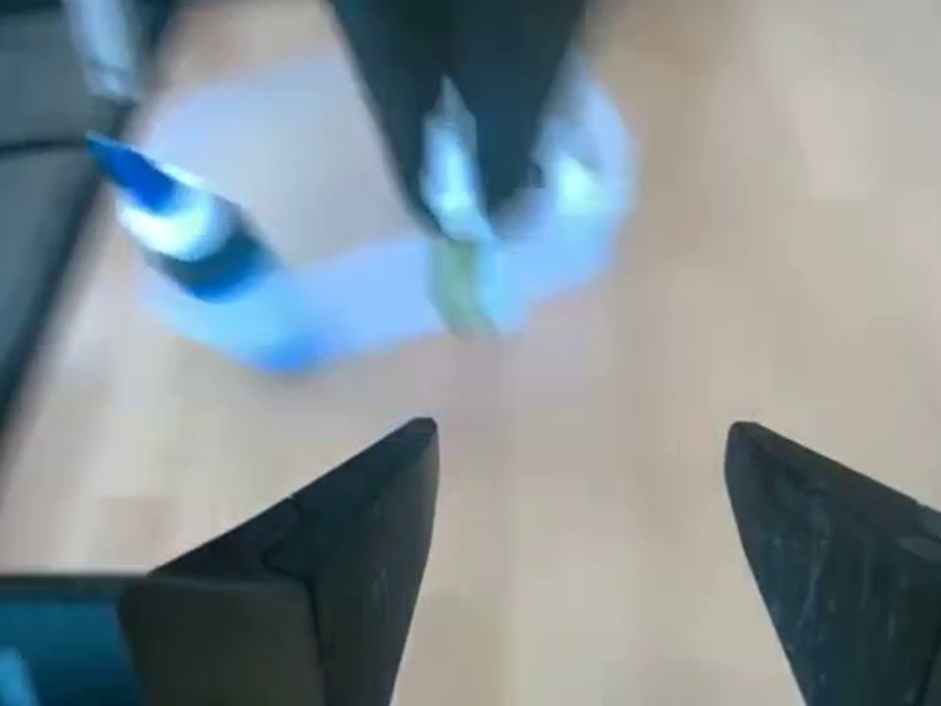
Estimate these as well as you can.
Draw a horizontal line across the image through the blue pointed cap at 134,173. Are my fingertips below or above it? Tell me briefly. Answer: The fingertips appear below the blue pointed cap at 134,173 in the image.
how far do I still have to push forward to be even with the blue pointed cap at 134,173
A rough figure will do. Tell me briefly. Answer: Approximately 106 millimeters.
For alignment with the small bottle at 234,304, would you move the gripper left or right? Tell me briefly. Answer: Pretty sure it's left.
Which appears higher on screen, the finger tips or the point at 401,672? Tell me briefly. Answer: In the 2D image, the finger tips appear higher than the point at 401,672.
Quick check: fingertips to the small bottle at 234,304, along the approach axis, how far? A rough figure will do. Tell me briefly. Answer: Roughly 123 millimeters ahead of the tips.
